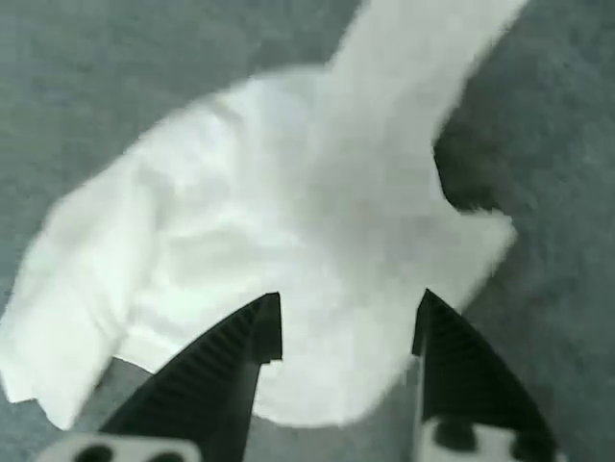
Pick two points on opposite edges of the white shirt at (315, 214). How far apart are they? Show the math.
Real size ≈ 28.4 cm
Edge pixels: (49, 214), (503, 214)
Apparent size = 503 - 49 = 454 px
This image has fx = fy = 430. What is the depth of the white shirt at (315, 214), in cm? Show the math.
Distance = focal length * real size / apparent size = 430 * 28.4 / 454 = 26.9 cm
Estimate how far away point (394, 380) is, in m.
0.240
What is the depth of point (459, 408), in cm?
8.2
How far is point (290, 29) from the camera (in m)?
0.273
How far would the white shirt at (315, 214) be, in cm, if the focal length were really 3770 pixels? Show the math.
Distance = focal length * real size / apparent size = 3770 * 28.4 / 454 = 235.8 cm
